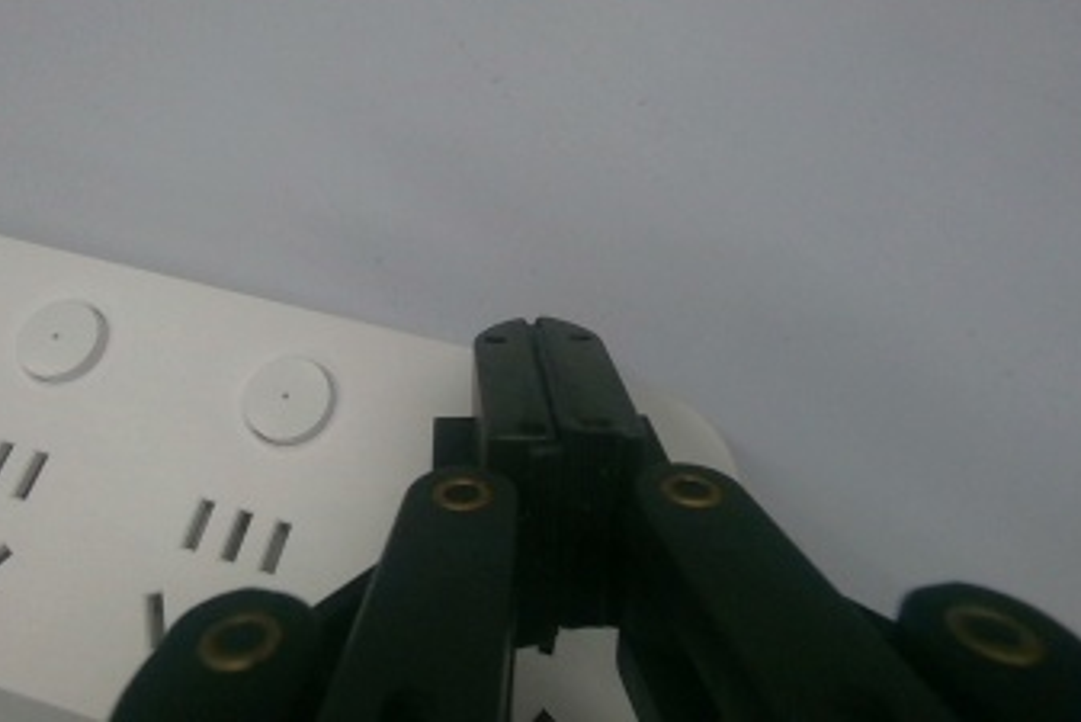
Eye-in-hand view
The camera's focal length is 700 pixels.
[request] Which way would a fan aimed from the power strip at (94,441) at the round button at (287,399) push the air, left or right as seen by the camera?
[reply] right
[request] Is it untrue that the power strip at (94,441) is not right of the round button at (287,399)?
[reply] no
